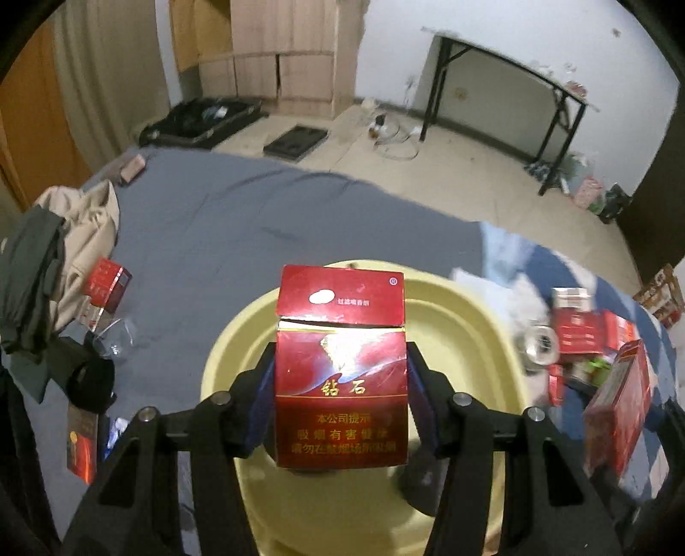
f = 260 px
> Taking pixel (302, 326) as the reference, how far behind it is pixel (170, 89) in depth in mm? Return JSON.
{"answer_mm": 1144}
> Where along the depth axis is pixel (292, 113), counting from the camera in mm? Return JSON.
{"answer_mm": 1513}
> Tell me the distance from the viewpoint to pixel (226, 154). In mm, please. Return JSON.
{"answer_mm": 352}
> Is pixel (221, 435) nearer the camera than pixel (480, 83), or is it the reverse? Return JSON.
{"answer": "pixel (221, 435)"}
